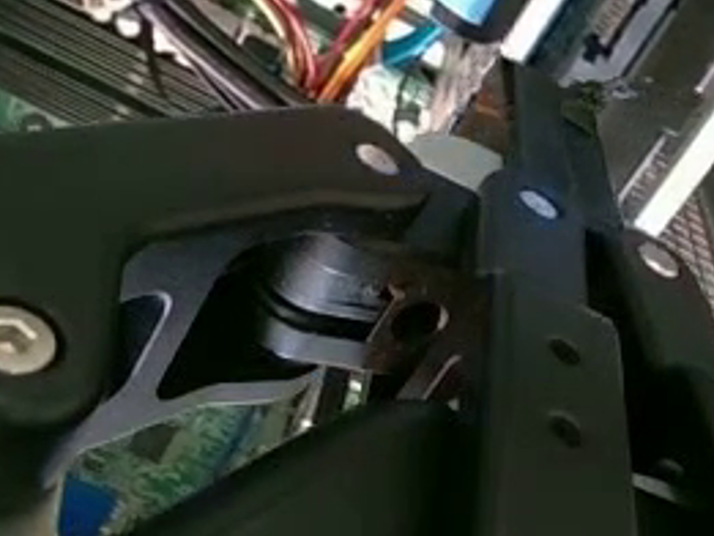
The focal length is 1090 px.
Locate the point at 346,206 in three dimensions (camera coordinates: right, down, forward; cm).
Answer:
(-0.1, -0.6, 10.7)

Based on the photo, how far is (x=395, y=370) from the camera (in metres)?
0.113

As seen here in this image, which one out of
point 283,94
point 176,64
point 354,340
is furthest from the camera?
point 176,64

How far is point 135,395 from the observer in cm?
10.1

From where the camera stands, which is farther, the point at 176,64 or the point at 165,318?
the point at 176,64

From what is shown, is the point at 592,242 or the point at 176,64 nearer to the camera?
the point at 592,242

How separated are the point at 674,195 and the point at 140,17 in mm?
194

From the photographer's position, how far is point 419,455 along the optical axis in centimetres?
8.5

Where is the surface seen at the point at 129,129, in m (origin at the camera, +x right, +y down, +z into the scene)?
(-0.021, -0.013, 0.100)

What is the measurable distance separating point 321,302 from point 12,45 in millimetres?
267

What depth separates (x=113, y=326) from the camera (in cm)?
8.1

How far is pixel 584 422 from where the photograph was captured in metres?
0.084

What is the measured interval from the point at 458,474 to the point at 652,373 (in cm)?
3.3

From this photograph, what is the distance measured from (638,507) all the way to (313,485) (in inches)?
1.18

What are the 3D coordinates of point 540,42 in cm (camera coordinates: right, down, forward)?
(3.4, -4.1, 19.4)

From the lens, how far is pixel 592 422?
8.5cm

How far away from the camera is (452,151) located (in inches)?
5.29

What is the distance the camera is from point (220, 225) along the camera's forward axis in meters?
0.096

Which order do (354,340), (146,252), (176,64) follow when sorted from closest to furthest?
1. (146,252)
2. (354,340)
3. (176,64)

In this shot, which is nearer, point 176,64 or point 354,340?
point 354,340

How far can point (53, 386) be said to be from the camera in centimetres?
7.3

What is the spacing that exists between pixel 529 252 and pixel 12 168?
51 mm
